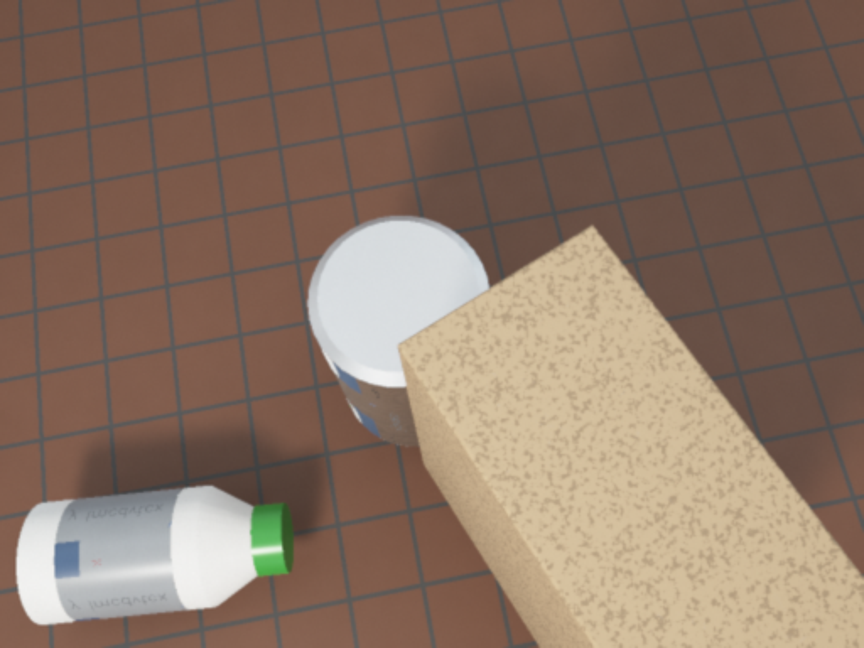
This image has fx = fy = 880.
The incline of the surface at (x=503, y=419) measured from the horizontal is 0°.
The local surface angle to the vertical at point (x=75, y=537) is 75°.
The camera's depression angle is 71°.
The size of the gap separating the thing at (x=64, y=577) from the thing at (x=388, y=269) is 2.0 inches.
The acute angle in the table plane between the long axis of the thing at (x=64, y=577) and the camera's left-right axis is 6°.
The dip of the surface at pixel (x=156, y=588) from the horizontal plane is 41°.
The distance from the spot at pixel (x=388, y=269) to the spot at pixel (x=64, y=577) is 7.3 inches.
